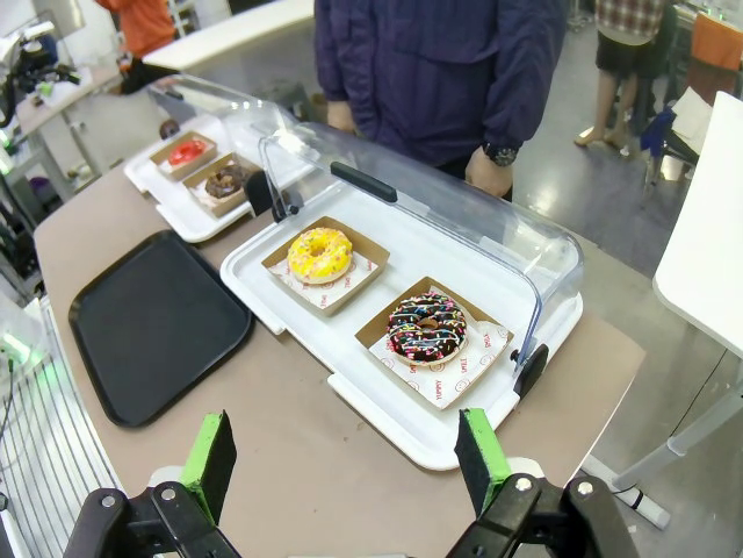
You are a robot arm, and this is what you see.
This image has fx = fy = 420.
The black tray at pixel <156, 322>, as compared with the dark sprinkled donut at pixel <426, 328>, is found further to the left in the image.
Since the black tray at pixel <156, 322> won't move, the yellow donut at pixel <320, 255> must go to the left in the image to meet it.
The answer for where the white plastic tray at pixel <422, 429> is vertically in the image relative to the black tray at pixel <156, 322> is down.
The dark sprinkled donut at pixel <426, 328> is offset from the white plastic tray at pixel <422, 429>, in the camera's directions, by 0.9cm right, 10.6cm up and 4.6cm forward.
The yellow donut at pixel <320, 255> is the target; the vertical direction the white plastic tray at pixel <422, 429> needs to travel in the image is up.
